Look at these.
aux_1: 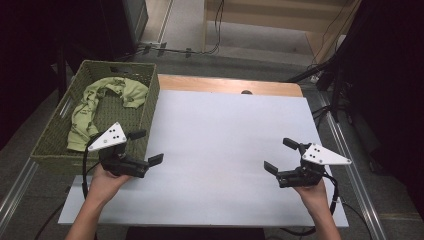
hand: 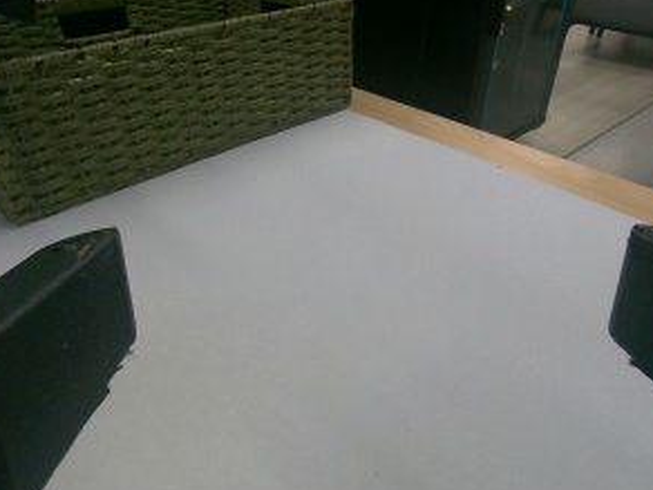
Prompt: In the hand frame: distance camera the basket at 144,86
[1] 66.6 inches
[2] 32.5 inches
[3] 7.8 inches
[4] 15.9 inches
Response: 4

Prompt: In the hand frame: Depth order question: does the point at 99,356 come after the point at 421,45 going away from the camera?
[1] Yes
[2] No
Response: 2

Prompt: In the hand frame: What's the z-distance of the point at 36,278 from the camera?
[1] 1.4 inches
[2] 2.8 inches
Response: 2

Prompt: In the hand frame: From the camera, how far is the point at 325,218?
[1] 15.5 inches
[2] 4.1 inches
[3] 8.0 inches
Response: 1

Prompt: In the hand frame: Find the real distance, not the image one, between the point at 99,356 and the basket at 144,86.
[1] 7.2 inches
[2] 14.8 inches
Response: 2

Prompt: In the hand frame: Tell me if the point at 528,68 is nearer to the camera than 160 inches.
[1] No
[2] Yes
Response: 2

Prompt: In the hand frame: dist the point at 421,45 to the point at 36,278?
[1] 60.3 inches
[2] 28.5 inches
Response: 1

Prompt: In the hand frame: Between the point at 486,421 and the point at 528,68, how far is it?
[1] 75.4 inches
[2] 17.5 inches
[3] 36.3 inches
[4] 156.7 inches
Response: 1

